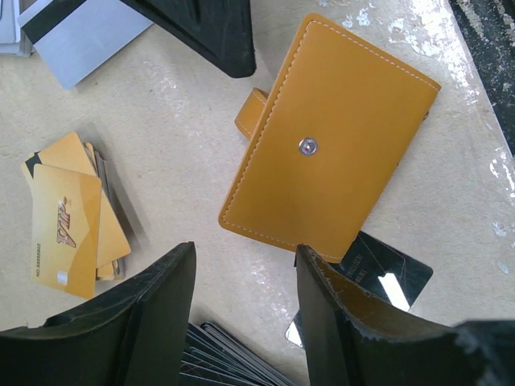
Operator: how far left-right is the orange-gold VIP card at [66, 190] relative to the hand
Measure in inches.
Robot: About 4.7in left, I think.
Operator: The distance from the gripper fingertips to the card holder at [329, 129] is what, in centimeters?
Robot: The card holder at [329, 129] is 7.0cm away.
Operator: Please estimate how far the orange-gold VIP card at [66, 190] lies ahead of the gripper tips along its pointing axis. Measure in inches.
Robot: Estimated 2.8in.
